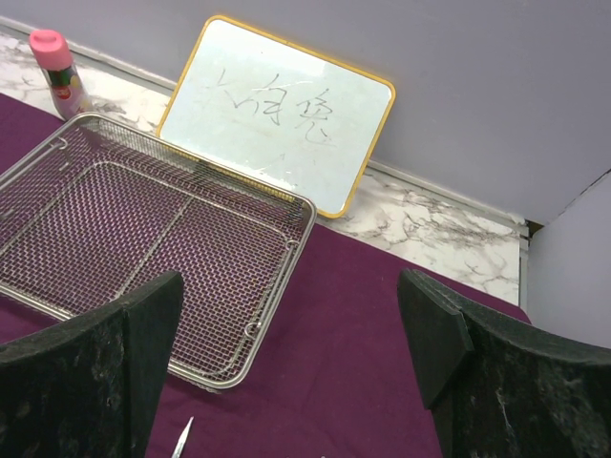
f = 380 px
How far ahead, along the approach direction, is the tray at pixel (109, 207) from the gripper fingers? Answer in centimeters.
26.4 centimeters.

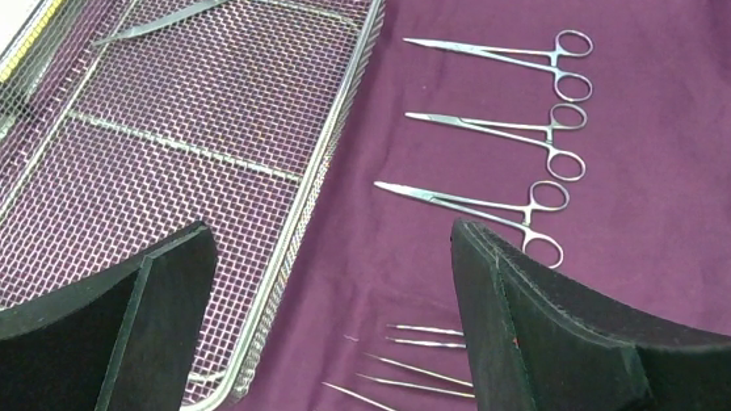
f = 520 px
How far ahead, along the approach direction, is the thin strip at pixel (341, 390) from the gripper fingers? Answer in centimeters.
1.7 centimeters.

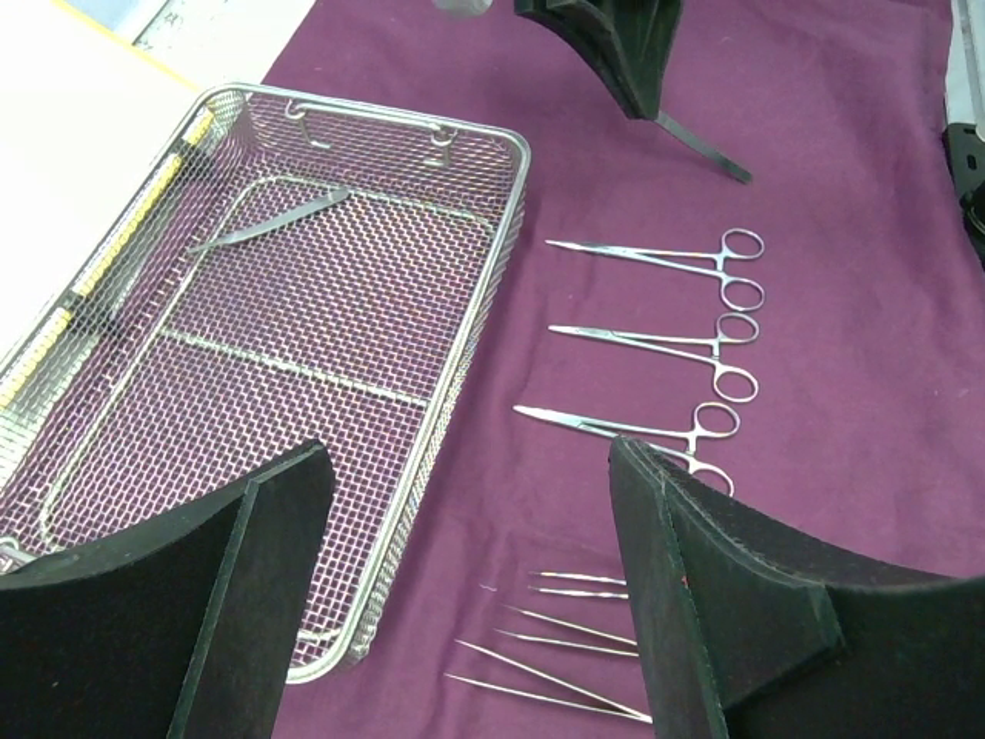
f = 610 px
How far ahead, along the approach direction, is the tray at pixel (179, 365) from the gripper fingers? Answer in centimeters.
18.7 centimeters.

